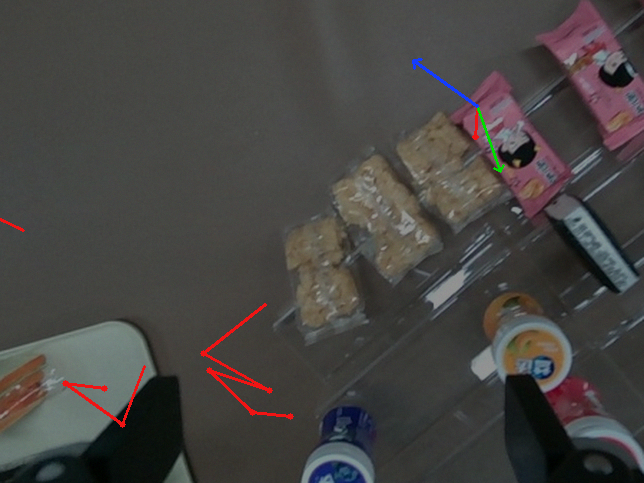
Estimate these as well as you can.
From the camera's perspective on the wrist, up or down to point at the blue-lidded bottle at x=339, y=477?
down
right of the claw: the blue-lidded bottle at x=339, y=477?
nope
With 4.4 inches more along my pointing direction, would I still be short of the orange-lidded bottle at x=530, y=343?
yep
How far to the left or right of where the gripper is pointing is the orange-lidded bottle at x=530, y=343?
right 4.5 inches
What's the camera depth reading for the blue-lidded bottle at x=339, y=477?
roughly 16.3 inches
